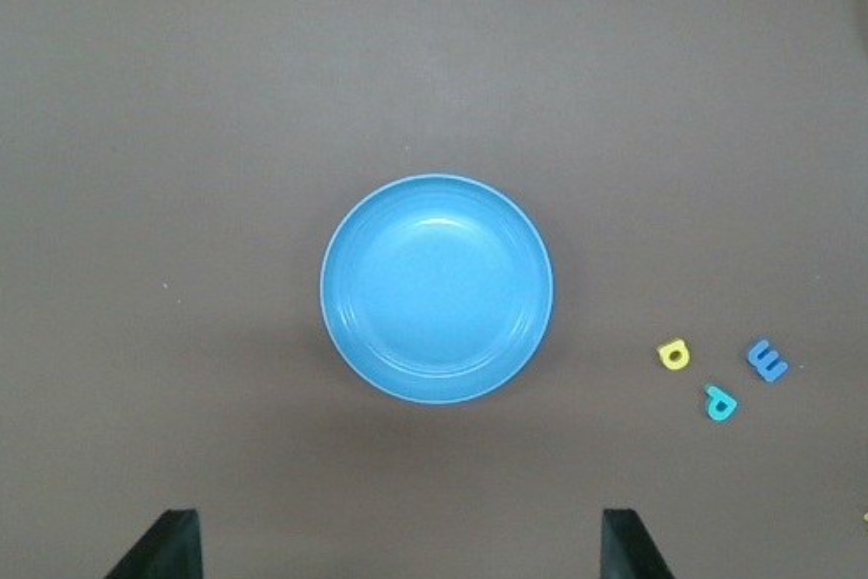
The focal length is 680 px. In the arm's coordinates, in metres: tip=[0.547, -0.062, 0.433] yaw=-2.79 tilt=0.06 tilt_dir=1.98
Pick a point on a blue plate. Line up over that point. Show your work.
Blue plate: pixel (434, 277)
Spot straight below the gripper: (433, 266)
Error right in the picture ≈ 0.002 m
Error up in the picture ≈ -0.009 m
Picture right, in the arm's axes = (cos(yaw), sin(yaw)) = (cos(-2.79), sin(-2.79)) = (-0.939, -0.344)
Picture up, in the arm's axes = (-sin(yaw), cos(yaw)) = (0.344, -0.939)
Move = error right × picture right + error up × picture up = 0.002 × (-0.939, -0.344) + (-0.009) × (0.344, -0.939) = (-0.005, 0.008) m
Target = tip + move = (0.547, -0.062) + (-0.005, 0.008) = (0.542, -0.054) m
Length of the move = √((-0.005)² + 0.008²) = 0.009 m
Already lined up (within 0.02 m)? 0.009 < 0.02, so yes
